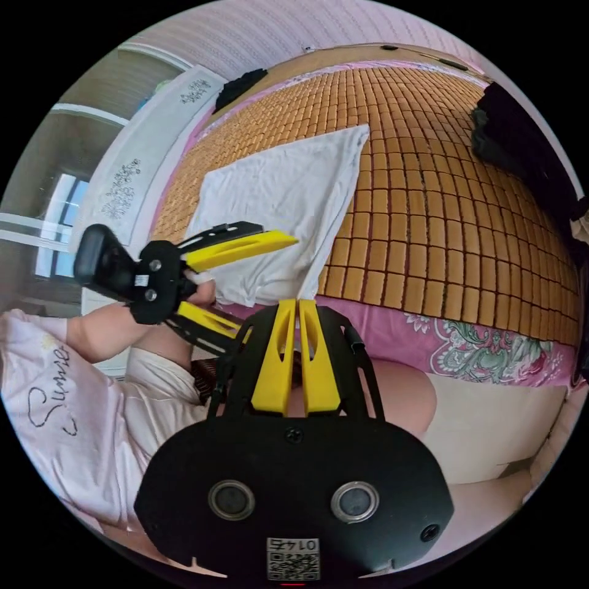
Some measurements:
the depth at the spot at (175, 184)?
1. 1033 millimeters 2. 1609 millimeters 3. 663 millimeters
3.
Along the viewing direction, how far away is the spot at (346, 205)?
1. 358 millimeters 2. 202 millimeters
2.
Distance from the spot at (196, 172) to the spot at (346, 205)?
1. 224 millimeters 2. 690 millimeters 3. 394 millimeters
2.
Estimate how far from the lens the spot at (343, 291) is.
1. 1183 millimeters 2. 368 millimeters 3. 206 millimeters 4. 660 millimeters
3.
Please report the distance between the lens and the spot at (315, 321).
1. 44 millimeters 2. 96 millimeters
2.
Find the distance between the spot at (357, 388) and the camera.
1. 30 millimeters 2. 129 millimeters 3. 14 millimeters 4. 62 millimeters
4.
